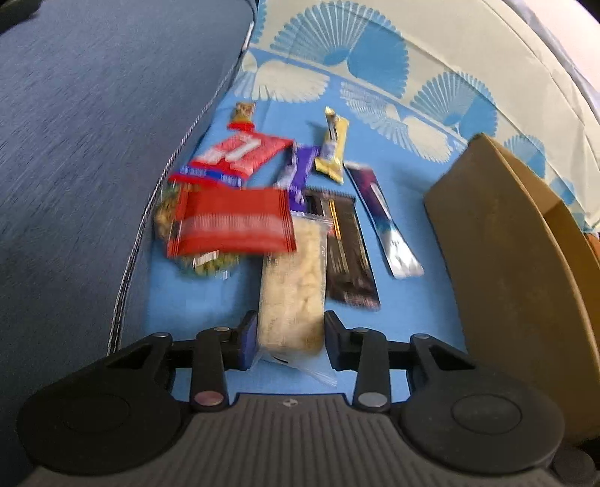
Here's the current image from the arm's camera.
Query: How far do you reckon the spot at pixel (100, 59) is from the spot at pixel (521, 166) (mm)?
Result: 454 mm
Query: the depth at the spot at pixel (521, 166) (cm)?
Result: 28.2 cm
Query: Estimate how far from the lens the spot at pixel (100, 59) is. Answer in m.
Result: 0.075 m
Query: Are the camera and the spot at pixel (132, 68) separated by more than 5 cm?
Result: yes
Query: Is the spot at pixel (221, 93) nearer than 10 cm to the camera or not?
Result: no
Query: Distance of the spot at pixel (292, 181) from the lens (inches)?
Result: 9.8 in
